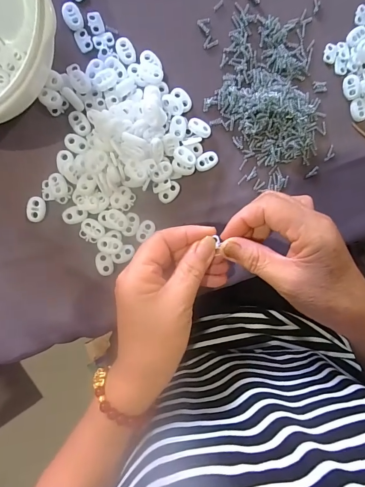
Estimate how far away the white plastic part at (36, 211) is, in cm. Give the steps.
Edges: (36, 196), (36, 222)
Actual size ~ 2.3 cm
Size in the image = 222 - 196 = 26 px
Focal length ~ 310 px
Distance from the camera = focal length * actual size / size in the image = 310 * 2.3 / 26 = 27.4 cm
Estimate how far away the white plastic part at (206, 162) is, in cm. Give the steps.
Edges: (195, 161), (218, 161)
Actual size ~ 2.1 cm
Size in the image = 218 - 195 = 23 px
Distance from the camera = focal length * actual size / size in the image = 310 * 2.1 / 23 = 28.3 cm
